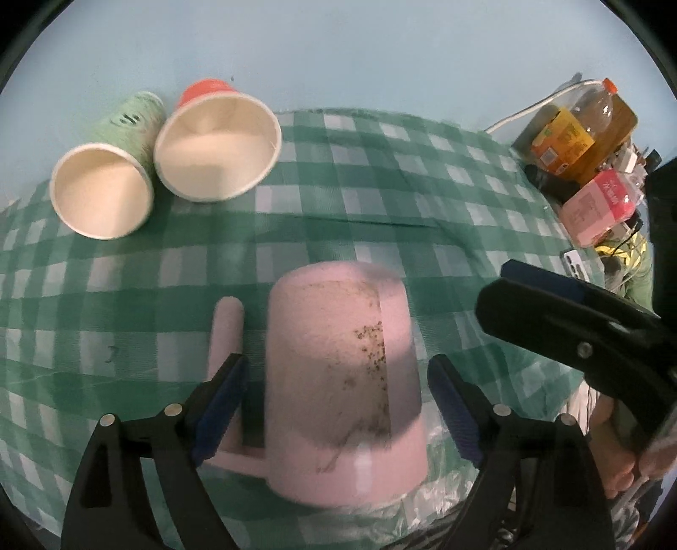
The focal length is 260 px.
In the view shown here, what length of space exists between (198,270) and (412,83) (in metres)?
0.315

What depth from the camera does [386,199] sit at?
0.721ft

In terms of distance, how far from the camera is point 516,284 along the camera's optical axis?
0.232 feet

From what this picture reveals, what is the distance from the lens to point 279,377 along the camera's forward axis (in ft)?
0.314

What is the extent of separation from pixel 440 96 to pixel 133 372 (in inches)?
17.03

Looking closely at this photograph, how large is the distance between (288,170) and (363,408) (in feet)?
0.647

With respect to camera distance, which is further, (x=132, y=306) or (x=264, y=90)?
(x=264, y=90)

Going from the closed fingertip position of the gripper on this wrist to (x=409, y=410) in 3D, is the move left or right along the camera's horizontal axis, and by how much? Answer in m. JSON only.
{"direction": "right", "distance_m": 0.028}

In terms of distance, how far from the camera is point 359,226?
0.201m

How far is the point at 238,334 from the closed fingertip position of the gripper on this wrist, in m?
0.057

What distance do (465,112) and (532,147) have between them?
0.179 m

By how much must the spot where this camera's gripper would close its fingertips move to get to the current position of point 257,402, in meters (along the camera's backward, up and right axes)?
(-0.007, -0.034, -0.047)

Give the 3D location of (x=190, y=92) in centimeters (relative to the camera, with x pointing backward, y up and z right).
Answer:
(-14.3, 15.8, -12.0)

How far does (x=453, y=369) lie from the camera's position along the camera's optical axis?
98mm

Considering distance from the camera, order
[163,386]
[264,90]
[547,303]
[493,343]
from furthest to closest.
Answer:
[264,90]
[493,343]
[163,386]
[547,303]

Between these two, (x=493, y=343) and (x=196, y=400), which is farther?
(x=493, y=343)

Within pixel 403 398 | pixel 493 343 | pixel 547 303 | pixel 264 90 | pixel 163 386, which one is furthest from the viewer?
pixel 264 90

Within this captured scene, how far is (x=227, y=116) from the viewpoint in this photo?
0.480 ft

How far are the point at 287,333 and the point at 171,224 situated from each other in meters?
0.142

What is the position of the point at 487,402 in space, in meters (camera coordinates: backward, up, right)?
(-0.075, -0.042, 0.054)

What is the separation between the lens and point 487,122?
31.1cm

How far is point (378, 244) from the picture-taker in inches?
7.81

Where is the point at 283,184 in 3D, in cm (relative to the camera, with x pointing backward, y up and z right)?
(-20.2, 8.4, -4.4)

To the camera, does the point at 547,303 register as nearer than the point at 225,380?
Yes

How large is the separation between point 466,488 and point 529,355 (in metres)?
0.137

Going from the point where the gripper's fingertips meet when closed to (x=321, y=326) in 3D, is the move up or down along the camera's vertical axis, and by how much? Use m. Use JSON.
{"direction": "up", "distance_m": 0.020}

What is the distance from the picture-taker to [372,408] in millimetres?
83
